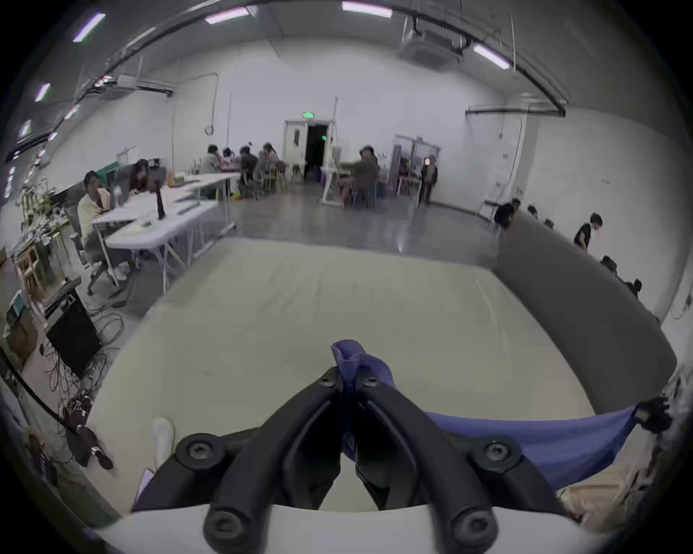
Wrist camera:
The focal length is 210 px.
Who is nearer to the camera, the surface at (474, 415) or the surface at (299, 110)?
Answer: The surface at (474, 415)
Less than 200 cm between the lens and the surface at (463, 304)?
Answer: Yes
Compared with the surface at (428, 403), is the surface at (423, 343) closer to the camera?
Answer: No
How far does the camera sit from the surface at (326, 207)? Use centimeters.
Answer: 406.6 cm
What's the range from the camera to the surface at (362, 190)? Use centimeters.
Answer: 412.8 cm
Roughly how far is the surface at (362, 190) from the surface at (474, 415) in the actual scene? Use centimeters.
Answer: 432.4 cm
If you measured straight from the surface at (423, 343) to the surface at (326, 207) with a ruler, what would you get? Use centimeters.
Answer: 383.8 cm
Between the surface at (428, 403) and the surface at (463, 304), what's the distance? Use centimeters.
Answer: 60.4 cm
